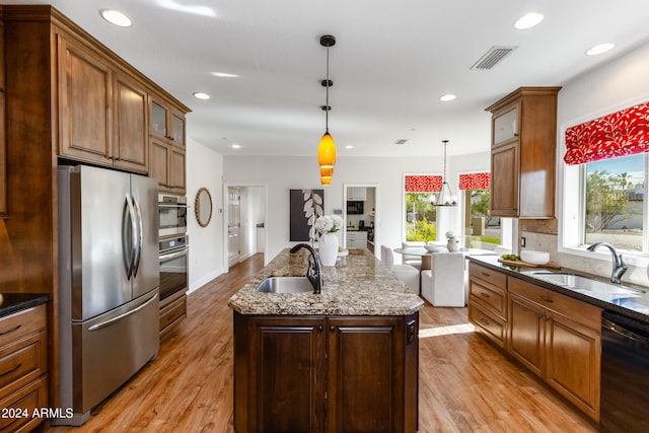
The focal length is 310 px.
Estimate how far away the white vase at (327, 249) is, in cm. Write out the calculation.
Edges: (328, 233), (329, 266)
Actual size ~ 32.2 cm
Size in pixels = sqrt((329 - 328)**2 + (266 - 233)**2) = 33 px
Depth = focal length * actual size / size in pixels = 310 * 32.2 / 33 = 302.5 cm
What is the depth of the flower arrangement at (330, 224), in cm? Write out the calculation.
Edges: (314, 224), (342, 224)
Actual size ~ 25.9 cm
Size in pixels = 342 - 314 = 28 px
Depth = focal length * actual size / size in pixels = 310 * 25.9 / 28 = 286.8 cm
